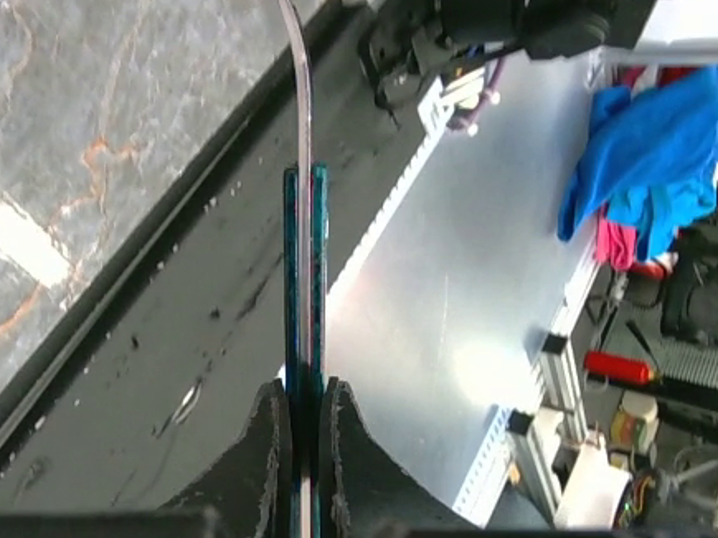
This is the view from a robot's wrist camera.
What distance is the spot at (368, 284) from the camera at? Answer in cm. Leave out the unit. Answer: 46.3
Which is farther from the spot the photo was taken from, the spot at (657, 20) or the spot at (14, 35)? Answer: spot at (657, 20)
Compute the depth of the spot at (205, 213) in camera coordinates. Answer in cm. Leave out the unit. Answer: 32.8
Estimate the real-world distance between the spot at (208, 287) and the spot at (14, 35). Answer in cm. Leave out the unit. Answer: 14.8
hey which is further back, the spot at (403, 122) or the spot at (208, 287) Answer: spot at (403, 122)
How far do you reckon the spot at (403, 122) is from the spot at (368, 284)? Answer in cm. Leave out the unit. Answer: 11.5
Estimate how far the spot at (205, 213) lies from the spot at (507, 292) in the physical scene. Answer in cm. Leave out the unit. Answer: 41.9
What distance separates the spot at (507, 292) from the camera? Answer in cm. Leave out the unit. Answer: 67.4
